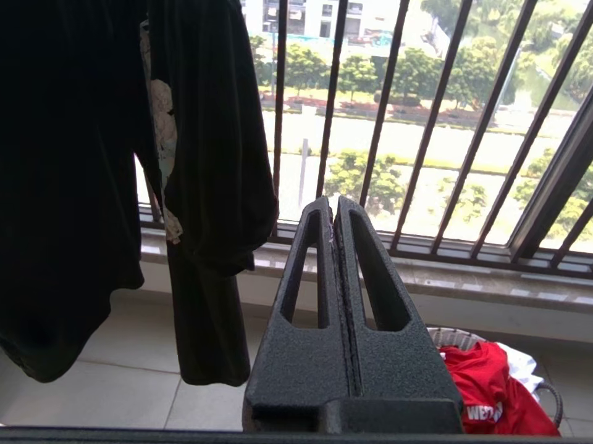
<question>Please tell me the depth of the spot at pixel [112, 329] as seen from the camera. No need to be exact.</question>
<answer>129 centimeters</answer>
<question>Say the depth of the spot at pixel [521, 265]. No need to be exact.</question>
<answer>122 centimeters</answer>
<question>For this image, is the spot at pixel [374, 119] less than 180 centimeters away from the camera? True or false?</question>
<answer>true</answer>
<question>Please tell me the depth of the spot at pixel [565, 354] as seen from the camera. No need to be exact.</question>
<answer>134 centimeters</answer>
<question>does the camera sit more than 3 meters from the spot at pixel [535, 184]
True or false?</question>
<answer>false</answer>
